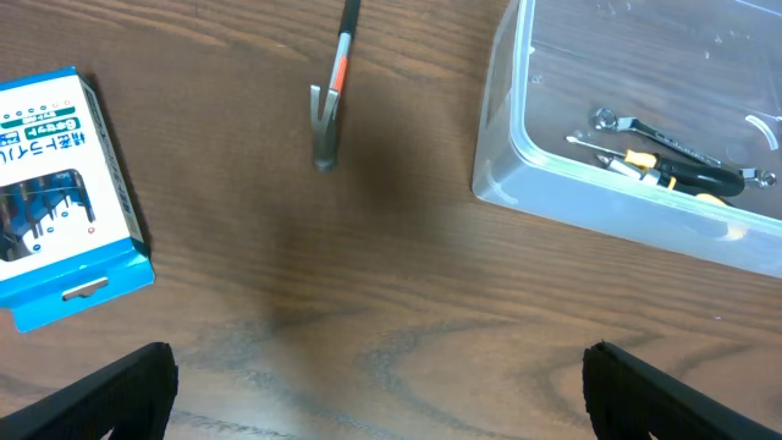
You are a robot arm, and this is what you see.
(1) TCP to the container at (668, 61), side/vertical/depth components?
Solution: 25.7 centimetres to the right, then 4.4 centimetres up, then 32.5 centimetres forward.
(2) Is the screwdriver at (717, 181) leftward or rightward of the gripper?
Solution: Right.
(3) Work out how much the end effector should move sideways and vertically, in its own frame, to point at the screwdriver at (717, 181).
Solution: 26.2 centimetres to the right, then 3.9 centimetres down.
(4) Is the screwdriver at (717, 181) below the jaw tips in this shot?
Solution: No.
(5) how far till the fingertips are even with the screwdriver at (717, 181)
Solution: 22.8 centimetres.
